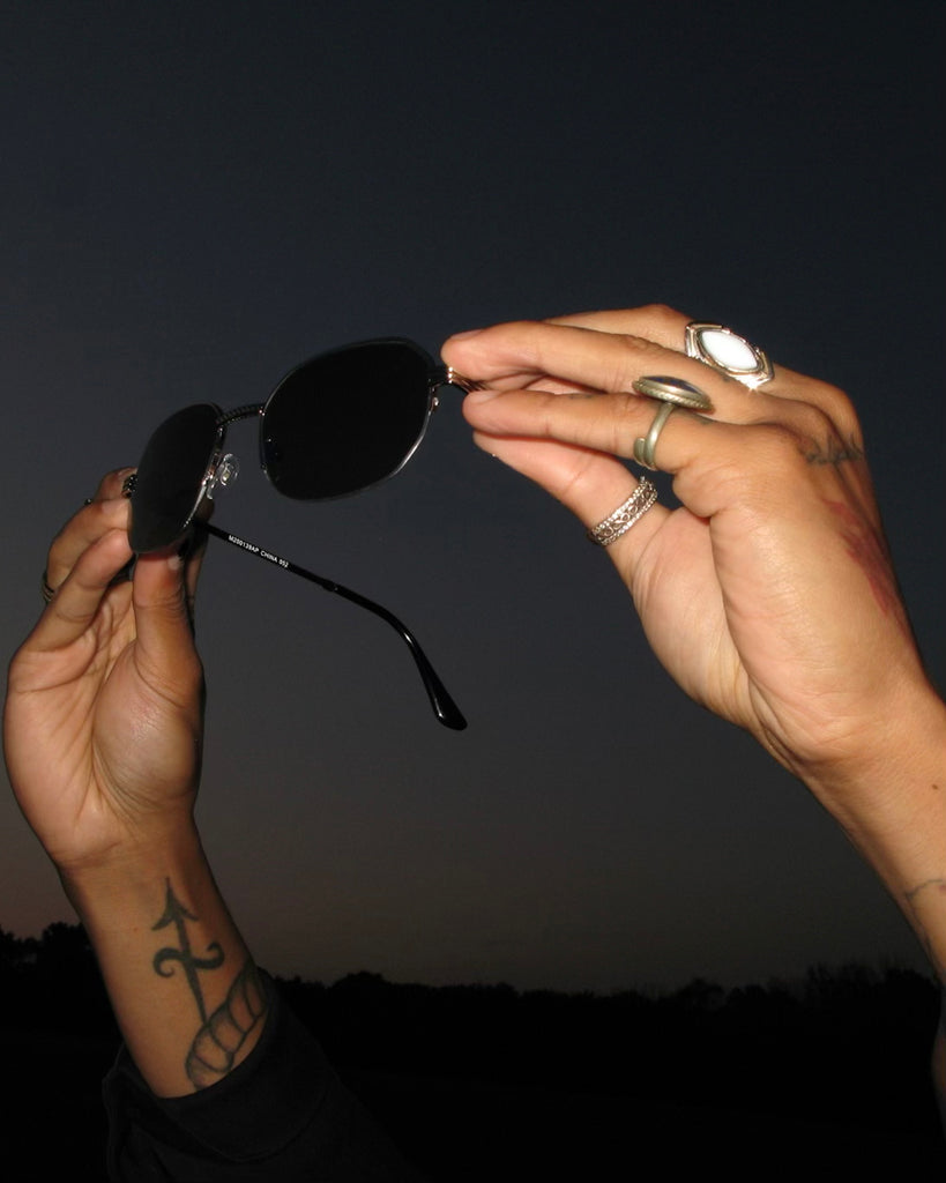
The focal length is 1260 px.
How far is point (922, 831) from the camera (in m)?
0.288
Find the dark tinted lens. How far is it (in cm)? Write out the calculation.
Location: (347, 419)
Opposite edges: (268, 476), (429, 357)
Apparent size = sqrt((429 - 268)^2 + (476 - 357)^2) = 200 px
Physical size: about 5.9 cm
Depth = focal length * physical size / apparent size = 1260 * 5.9 / 200 = 37.2 cm
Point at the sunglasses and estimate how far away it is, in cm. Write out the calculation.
Location: (299, 458)
Opposite edges: (133, 504), (477, 384)
Apparent size = sqrt((477 - 133)^2 + (504 - 384)^2) = 364 px
Physical size: about 11.2 cm
Depth = focal length * physical size / apparent size = 1260 * 11.2 / 364 = 38.8 cm
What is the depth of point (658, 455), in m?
0.287
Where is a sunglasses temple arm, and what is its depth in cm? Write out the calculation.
Location: (379, 609)
Opposite edges: (196, 522), (463, 719)
Apparent size = sqrt((463 - 196)^2 + (719 - 522)^2) = 332 px
Physical size: about 10.5 cm
Depth = focal length * physical size / apparent size = 1260 * 10.5 / 332 = 39.8 cm
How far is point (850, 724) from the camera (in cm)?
28.6
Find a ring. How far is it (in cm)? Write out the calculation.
Location: (728, 352)
Opposite edges: (686, 328), (769, 378)
Apparent size = sqrt((769 - 686)^2 + (378 - 328)^2) = 97 px
Physical size: about 2.4 cm
Depth = focal length * physical size / apparent size = 1260 * 2.4 / 97 = 31.2 cm
